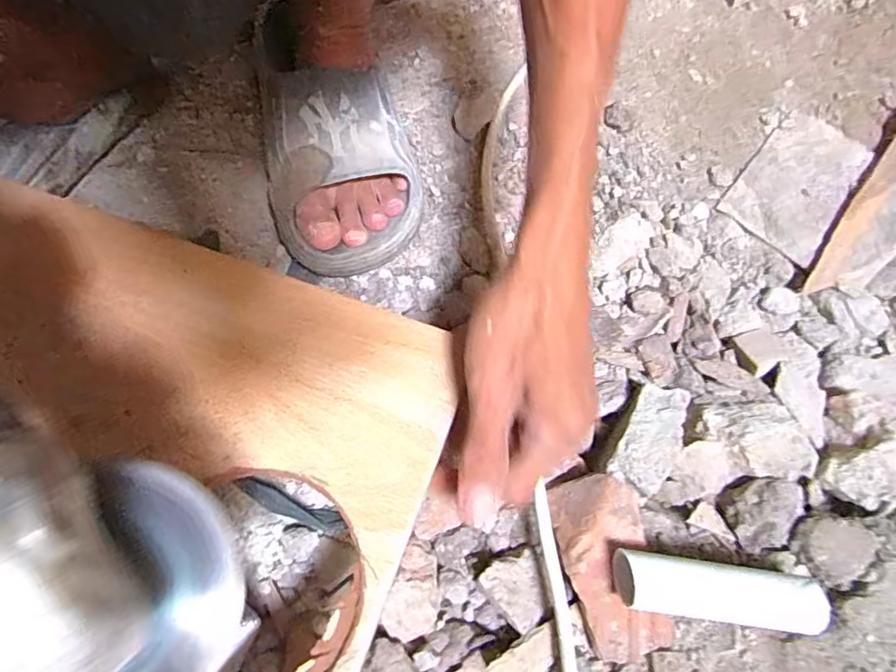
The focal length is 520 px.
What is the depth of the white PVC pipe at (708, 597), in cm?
32.2
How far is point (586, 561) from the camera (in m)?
0.323
